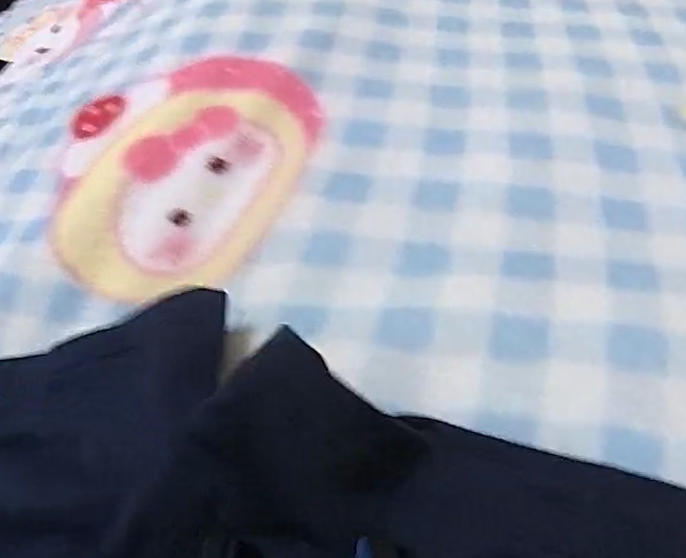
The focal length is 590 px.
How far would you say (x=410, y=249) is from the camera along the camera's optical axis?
173mm

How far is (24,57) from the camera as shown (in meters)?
0.421

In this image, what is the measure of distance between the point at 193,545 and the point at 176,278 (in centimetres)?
9.2

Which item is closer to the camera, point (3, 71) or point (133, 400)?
point (133, 400)

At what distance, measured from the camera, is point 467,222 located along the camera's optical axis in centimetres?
17.5

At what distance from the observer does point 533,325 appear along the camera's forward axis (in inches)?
5.77

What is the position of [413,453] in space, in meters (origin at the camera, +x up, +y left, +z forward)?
(-0.038, -0.016, 0.126)

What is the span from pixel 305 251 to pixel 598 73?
14.1 cm

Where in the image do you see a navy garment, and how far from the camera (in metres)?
[29,540], 0.127 metres

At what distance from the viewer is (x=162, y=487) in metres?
0.126

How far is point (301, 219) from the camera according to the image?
0.624 ft

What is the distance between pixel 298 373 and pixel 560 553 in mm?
70

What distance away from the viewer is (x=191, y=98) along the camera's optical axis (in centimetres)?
23.6

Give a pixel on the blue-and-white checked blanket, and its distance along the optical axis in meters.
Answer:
(486, 111), 0.209 meters

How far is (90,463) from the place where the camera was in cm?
13.8

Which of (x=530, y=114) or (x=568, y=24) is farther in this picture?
(x=568, y=24)

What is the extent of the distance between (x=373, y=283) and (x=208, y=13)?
0.642ft

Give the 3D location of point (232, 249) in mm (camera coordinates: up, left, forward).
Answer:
(10, 36, 189)

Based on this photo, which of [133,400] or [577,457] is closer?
[577,457]
